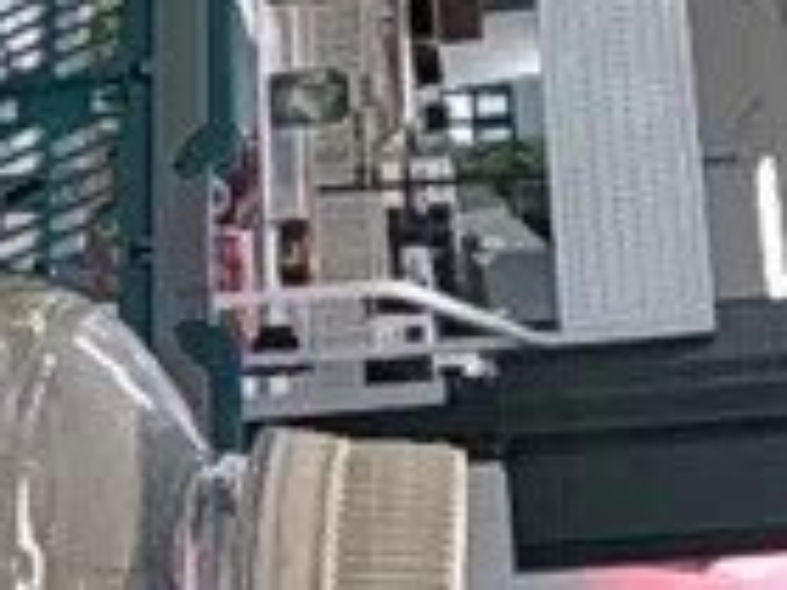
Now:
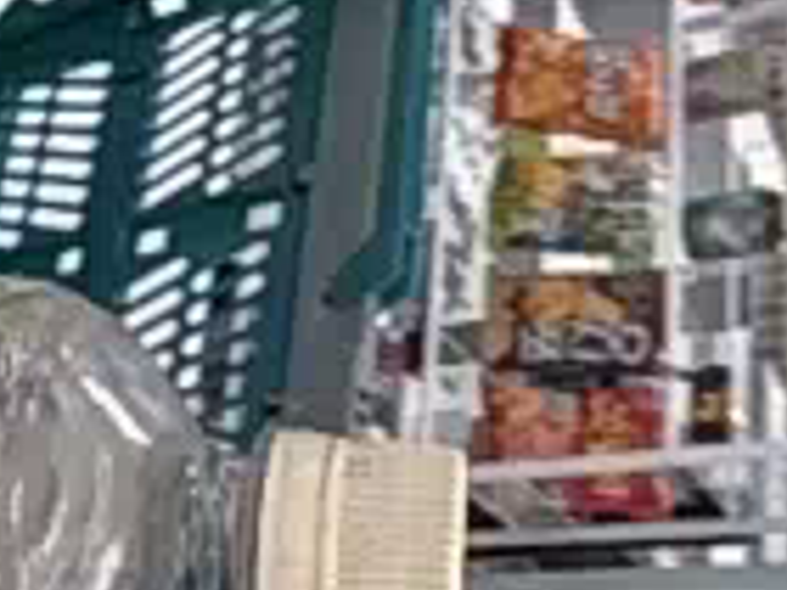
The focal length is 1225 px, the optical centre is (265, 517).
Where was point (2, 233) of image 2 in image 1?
out of view
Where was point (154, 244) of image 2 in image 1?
[7, 113]
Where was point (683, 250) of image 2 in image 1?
[267, 116]
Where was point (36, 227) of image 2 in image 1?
out of view
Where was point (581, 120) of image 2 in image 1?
out of view
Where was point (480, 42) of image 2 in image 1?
out of view
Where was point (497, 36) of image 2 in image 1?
out of view
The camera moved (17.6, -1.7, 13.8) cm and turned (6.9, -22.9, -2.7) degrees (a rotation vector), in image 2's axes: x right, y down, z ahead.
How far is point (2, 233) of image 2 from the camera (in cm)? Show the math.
In image 1: out of view, so can't triangulate
Depth by eye ≈ 55.5 cm
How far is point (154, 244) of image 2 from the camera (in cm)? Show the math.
In image 1: (7, 113)
Lens distortion: small
Corrected for the turn = (7, 113) rotated by (-6.9, 22.9, 2.7) degrees = (519, 273)
Shift in x = 519 − 154 = 365 px
Pixels from centre = 519 − 265 = 254 px
Depth = (focal length × move right − pixels from centre × move ahead) ÷ shift = (1225 × 17.6 − 254 × 13.8) ÷ 365 = (21560 − 3505.2) ÷ 365 = 18054.8 ÷ 365 = 49.5 cm
